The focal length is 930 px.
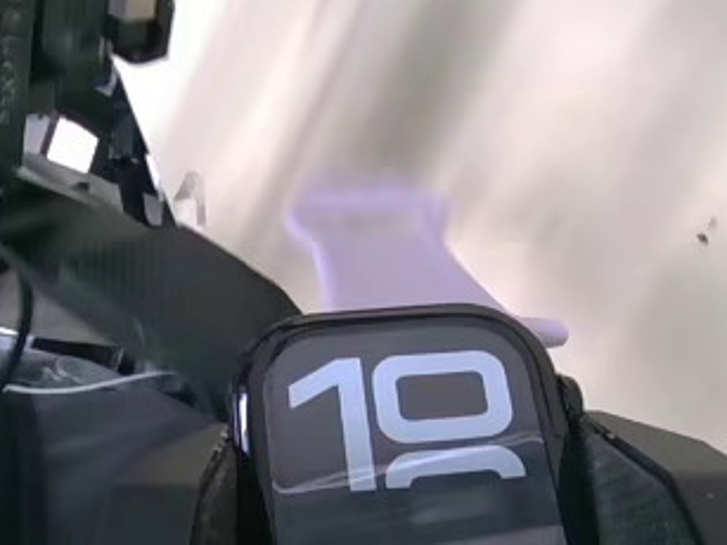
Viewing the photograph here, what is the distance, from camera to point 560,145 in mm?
204

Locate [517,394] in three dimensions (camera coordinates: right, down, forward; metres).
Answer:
(0.016, 0.013, 0.098)

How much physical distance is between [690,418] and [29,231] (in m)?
0.116

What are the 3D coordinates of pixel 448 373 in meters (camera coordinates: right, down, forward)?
(0.009, 0.011, 0.099)

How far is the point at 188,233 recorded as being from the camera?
0.158 meters

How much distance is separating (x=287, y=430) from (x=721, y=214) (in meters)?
0.101

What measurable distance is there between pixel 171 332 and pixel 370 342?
5.0cm

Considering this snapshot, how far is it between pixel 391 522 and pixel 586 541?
1.9cm

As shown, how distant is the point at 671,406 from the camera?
0.538 ft

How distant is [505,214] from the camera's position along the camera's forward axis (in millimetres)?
216

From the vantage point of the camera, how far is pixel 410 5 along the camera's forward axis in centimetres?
27.7

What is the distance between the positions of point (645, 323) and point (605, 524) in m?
0.089

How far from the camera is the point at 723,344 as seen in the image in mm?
157

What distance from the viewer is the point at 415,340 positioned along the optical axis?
0.101 meters

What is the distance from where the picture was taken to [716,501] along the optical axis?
0.239 ft

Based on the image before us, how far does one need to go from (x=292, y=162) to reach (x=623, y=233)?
171mm

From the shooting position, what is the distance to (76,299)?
146 millimetres

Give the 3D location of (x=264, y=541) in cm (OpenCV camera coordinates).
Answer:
(-1.0, 2.6, 8.8)
